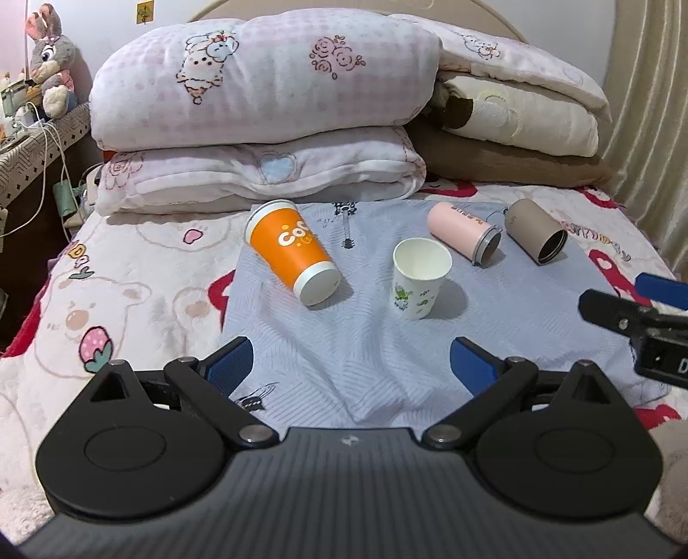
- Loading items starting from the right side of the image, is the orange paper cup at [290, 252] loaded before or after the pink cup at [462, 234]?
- after
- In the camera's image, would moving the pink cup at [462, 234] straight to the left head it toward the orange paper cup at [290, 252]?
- yes
